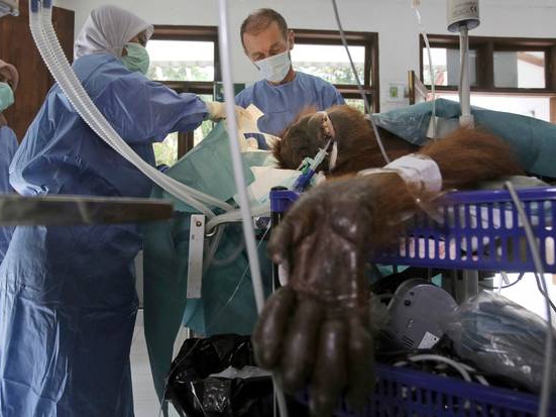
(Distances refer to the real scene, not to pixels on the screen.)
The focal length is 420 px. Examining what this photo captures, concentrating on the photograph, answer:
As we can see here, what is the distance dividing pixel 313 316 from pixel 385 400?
0.80 feet

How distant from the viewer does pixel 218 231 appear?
93 centimetres

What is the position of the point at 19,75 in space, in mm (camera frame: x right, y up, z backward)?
(-1433, 739, -2293)

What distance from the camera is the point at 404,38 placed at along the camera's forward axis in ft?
10.8

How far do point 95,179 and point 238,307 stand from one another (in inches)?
19.1

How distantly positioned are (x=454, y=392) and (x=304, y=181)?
0.39 m

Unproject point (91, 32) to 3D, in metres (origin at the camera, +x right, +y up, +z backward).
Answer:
(-0.55, 0.52, -1.22)

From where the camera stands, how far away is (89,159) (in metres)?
1.03

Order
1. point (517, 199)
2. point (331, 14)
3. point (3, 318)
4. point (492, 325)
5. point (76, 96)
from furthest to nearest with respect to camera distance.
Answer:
point (331, 14), point (3, 318), point (76, 96), point (492, 325), point (517, 199)

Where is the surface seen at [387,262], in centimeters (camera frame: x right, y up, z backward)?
(15, -7, -56)

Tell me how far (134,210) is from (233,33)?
295 cm

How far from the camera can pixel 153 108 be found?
1057 millimetres

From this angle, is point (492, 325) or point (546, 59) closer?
point (492, 325)

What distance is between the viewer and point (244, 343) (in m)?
0.83

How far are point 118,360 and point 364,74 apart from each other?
3.02 m

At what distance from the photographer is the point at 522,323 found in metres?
0.57

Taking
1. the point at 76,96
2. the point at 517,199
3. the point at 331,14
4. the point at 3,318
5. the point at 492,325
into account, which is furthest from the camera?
the point at 331,14

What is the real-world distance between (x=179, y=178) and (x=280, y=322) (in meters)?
0.71

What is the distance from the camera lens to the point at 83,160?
1.02 m

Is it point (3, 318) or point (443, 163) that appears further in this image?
point (3, 318)

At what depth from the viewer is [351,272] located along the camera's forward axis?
395 mm

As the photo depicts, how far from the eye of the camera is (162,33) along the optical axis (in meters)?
3.17

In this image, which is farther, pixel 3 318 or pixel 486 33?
pixel 486 33
